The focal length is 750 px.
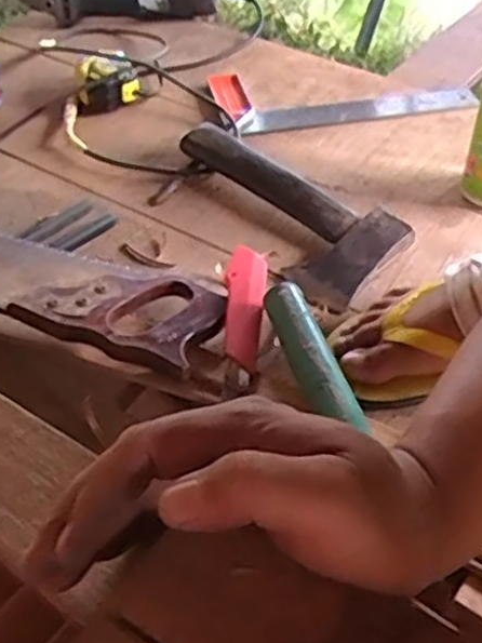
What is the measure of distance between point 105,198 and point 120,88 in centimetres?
16.7

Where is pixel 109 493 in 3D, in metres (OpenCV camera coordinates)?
(-0.044, 0.058, 0.251)

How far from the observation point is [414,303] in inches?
23.53

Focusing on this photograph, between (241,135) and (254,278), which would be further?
(241,135)

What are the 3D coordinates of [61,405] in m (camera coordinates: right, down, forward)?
(-0.138, 0.065, 0.575)

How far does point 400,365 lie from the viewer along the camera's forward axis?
569 mm

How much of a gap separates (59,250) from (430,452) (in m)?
0.48

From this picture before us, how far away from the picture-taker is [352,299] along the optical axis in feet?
2.19

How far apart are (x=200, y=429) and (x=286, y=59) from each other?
817 mm

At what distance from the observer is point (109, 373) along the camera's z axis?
1.943ft

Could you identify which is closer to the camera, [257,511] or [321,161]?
[257,511]

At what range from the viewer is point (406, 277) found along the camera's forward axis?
689 millimetres

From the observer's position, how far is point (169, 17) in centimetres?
105.8

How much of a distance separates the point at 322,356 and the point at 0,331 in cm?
27.5

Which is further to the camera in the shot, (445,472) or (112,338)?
(112,338)

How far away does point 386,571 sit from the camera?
24.3 cm

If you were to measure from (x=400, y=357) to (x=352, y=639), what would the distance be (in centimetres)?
33.9

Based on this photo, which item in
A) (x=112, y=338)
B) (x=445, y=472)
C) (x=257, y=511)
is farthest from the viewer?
(x=112, y=338)

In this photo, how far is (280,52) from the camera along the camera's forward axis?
1001 mm

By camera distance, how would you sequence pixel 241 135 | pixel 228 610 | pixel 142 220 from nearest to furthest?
pixel 228 610
pixel 142 220
pixel 241 135

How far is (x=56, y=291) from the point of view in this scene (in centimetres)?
61.4

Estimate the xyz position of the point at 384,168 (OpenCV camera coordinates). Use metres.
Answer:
(0.153, -0.163, 0.809)

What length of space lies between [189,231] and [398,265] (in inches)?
8.00
